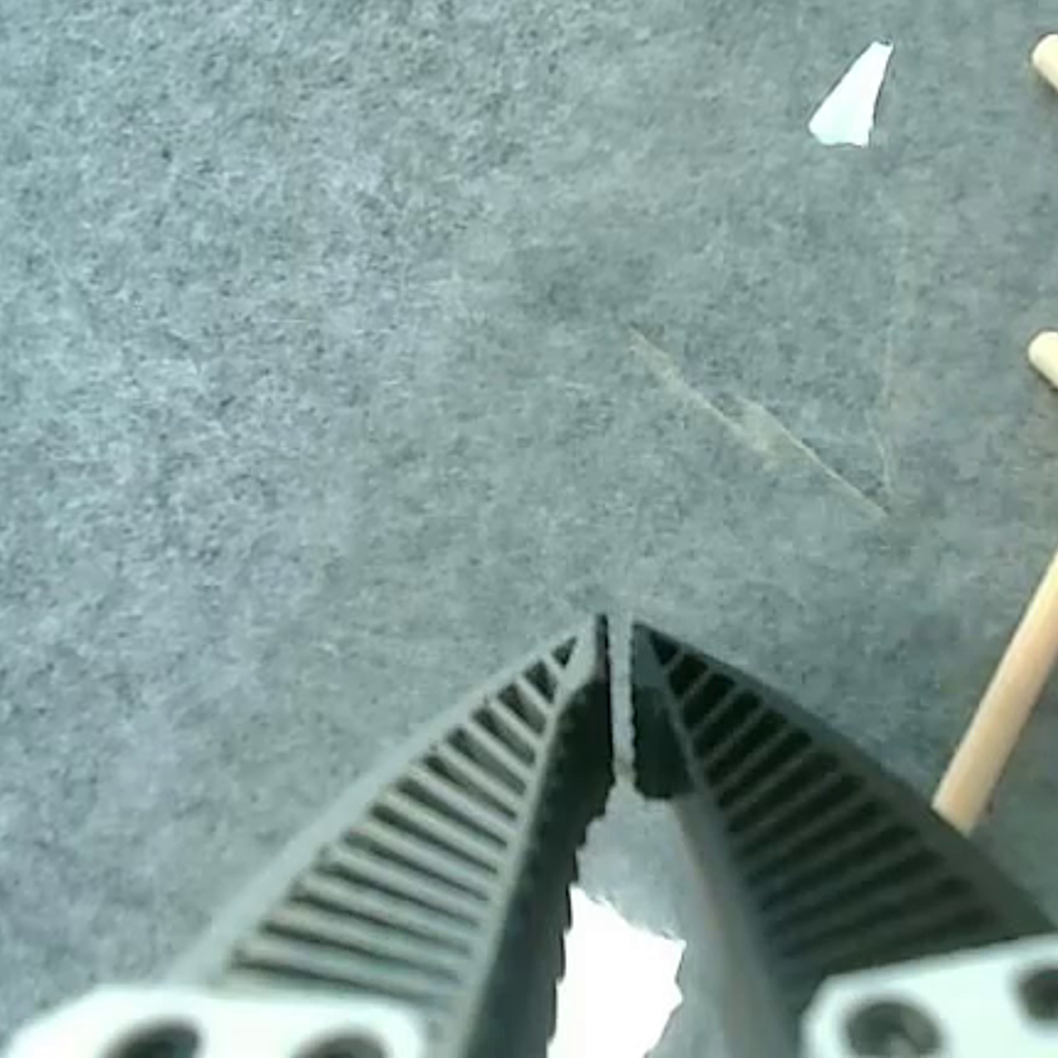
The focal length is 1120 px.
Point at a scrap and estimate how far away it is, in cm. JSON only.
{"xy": [852, 97], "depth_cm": 14.9}
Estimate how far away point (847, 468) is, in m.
0.143
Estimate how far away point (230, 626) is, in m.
0.148
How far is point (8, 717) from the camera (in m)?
0.149
